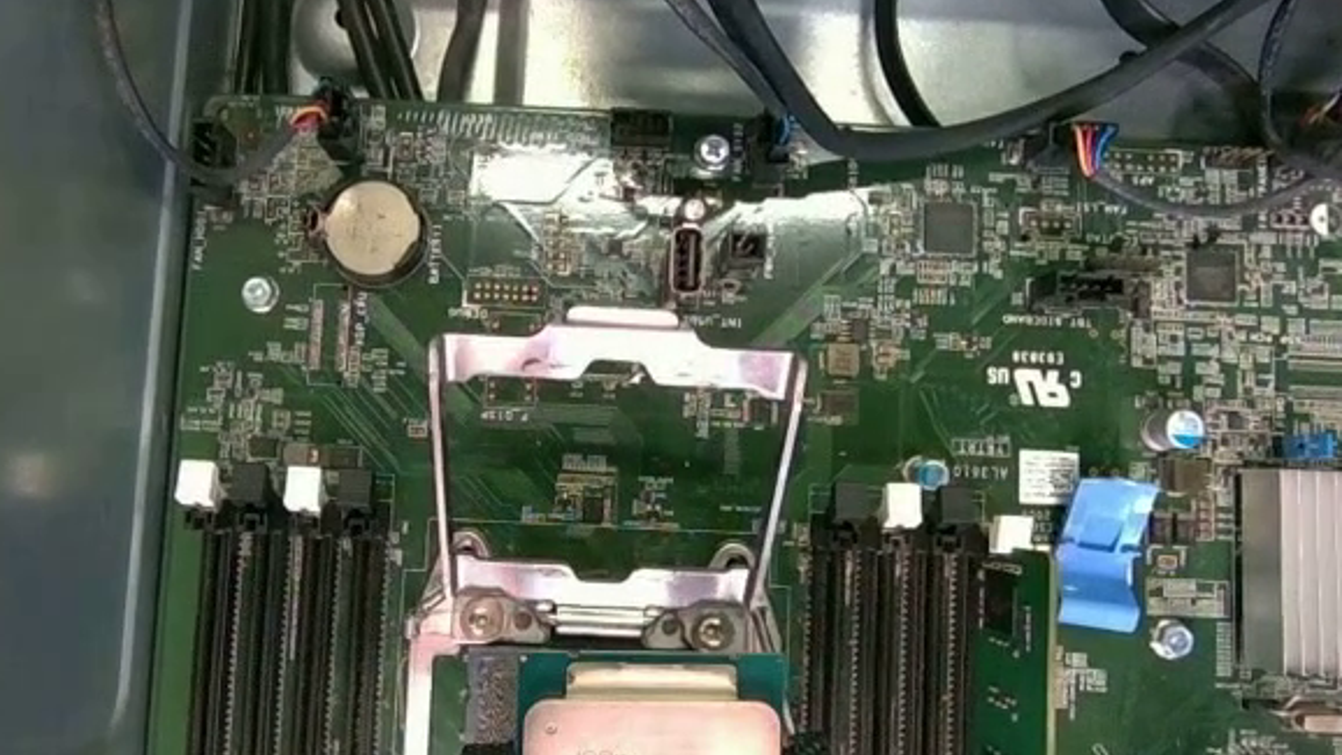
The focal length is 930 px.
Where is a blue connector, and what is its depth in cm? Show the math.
Position in the image: (1097, 554)
Opposite edges: (1091, 626), (1112, 479)
Size in pixels = sqrt((1112 - 1091)^2 + (626 - 479)^2) = 148 px
Actual size: about 3.0 cm
Distance = focal length * actual size / size in pixels = 930 * 3.0 / 148 = 18.9 cm
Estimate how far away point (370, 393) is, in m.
0.193
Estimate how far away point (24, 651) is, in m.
0.148
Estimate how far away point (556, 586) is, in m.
0.184
